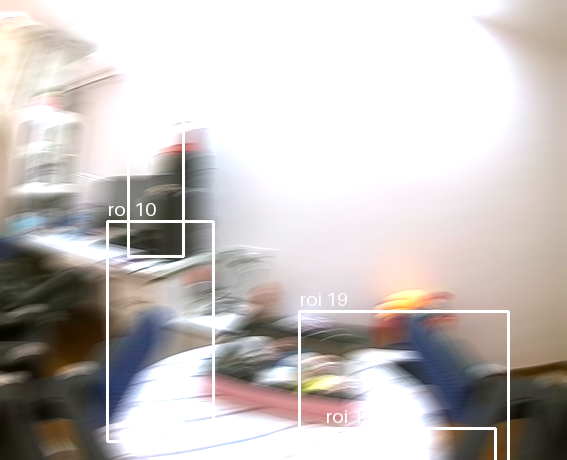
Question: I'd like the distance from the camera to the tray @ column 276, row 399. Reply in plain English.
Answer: The tray @ column 276, row 399 lies at roughly 0.4 m from the camera.

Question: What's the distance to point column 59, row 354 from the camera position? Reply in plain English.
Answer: From where the picture was taken, point column 59, row 354 is about 1.3 m away.

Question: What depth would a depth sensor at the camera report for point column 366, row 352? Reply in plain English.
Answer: Point column 366, row 352 is at a depth of 1.2 m.

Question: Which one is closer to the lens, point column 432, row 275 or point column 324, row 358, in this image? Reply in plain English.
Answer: Of the two, point column 432, row 275 and point column 324, row 358, the one nearest the camera is point column 324, row 358.

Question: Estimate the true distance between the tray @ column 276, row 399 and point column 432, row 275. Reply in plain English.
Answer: The segment joining the tray @ column 276, row 399 and point column 432, row 275 has a length of 1.4 m.

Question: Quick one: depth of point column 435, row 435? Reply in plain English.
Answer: The camera sees point column 435, row 435 at a depth of 0.3 m.

